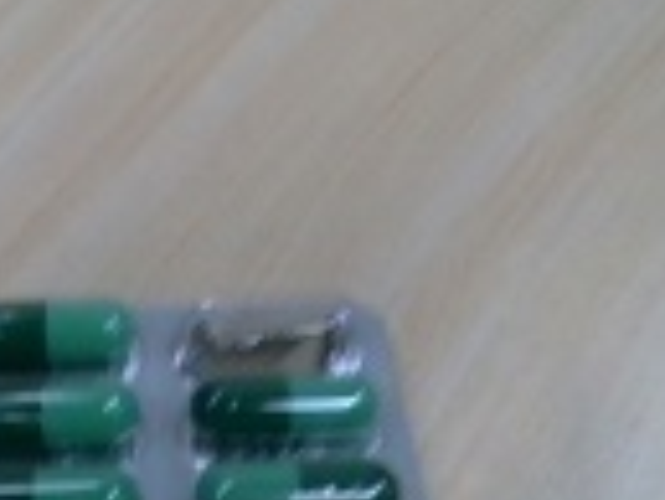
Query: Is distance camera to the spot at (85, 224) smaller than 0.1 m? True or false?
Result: False.
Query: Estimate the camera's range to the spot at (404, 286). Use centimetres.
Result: Around 15.1 cm.
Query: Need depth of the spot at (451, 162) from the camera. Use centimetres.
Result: Its depth is about 16.3 cm.
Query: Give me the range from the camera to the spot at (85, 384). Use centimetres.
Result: Depth: 13.0 cm.
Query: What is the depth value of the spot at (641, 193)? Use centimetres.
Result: Its depth is about 16.4 cm.
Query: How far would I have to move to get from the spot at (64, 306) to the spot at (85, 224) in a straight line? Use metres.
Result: Straight line: 0.017 m.
